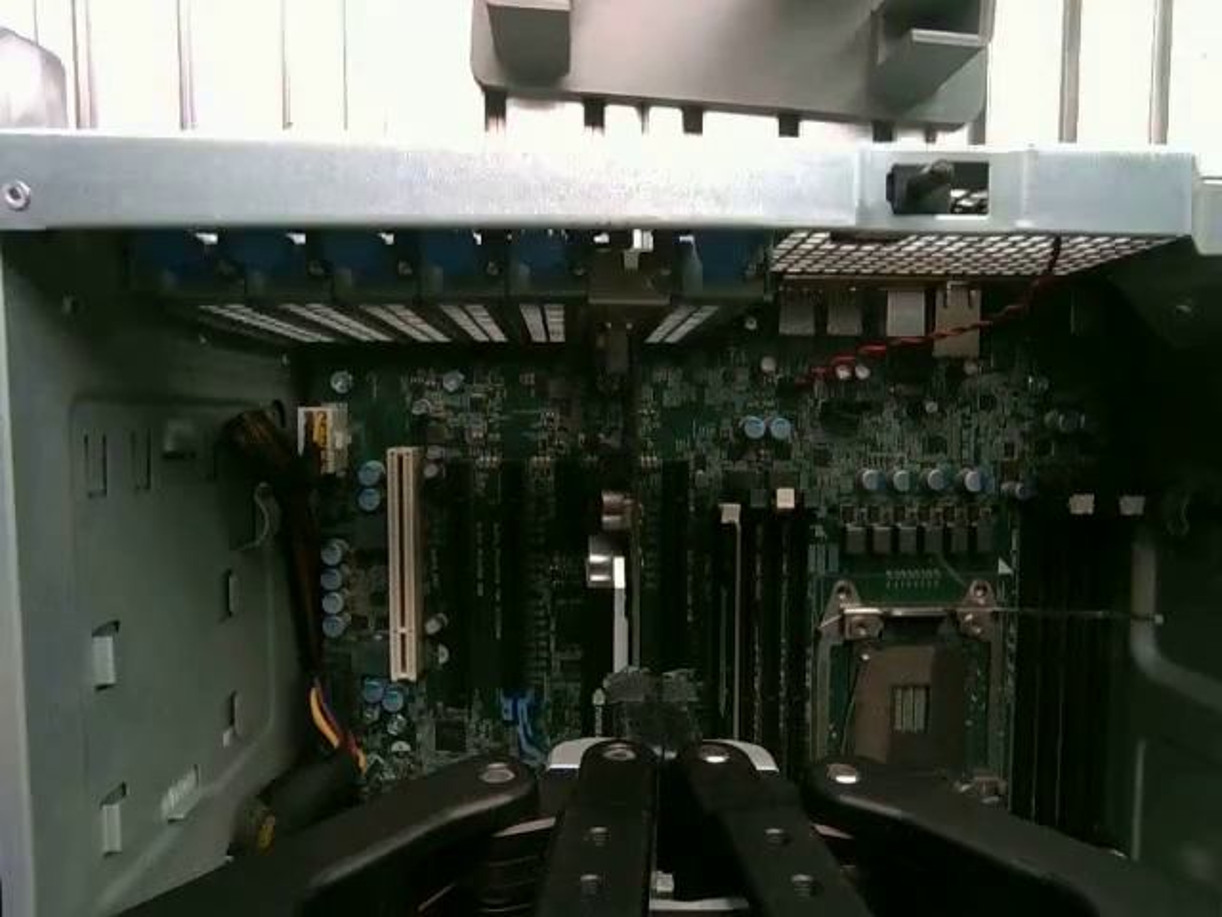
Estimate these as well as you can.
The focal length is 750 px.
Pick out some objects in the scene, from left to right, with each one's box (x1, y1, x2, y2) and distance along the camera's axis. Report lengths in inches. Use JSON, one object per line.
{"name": "green motherboard", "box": [306, 313, 1088, 791], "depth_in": 11.3}
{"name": "gray plastic bracket", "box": [472, 0, 995, 128], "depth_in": 10.9}

